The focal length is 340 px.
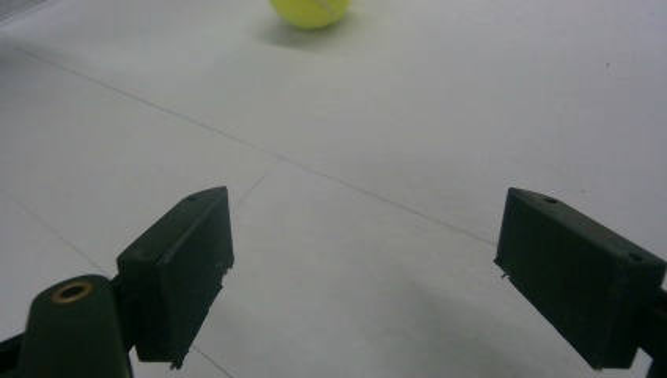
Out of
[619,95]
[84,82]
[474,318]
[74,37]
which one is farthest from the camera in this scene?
[74,37]

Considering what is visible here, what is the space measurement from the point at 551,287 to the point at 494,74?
0.549 ft

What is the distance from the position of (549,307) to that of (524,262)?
1.2cm

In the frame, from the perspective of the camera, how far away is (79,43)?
298 mm

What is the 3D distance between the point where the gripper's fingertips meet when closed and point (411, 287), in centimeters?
4.2

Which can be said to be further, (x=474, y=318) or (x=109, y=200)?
(x=109, y=200)

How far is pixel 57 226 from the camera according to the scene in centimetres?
17.1

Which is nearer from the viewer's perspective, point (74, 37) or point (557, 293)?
point (557, 293)

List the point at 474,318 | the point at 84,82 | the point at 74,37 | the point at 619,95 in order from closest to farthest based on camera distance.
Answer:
the point at 474,318 → the point at 619,95 → the point at 84,82 → the point at 74,37

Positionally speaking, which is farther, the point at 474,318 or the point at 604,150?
the point at 604,150

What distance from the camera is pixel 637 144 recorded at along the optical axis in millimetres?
163

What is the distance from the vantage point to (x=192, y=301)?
0.07m

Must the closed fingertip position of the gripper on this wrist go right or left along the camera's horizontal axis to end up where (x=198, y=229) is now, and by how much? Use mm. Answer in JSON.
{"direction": "left", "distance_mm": 39}

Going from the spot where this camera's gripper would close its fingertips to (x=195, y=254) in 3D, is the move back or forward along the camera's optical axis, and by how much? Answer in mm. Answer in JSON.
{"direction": "back", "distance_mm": 37}

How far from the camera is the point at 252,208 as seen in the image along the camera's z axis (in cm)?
16.4

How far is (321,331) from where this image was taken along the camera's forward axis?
126 millimetres

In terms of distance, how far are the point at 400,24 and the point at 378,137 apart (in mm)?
124

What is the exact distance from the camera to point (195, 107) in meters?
0.22

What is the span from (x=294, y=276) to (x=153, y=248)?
3.19 inches

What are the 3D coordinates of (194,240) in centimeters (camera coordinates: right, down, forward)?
(-3.0, 1.1, 7.4)

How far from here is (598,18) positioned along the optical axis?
0.23 metres

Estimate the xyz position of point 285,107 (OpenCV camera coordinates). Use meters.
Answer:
(-0.028, -0.050, 0.209)

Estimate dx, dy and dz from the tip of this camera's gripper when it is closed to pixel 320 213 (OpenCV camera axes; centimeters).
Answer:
(-1.5, 0.3, 4.6)

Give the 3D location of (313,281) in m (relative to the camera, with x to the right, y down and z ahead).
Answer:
(-0.007, 0.037, 0.138)

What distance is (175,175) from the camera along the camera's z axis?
183mm

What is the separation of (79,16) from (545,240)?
17.11 inches

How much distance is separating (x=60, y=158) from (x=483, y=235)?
0.24 meters
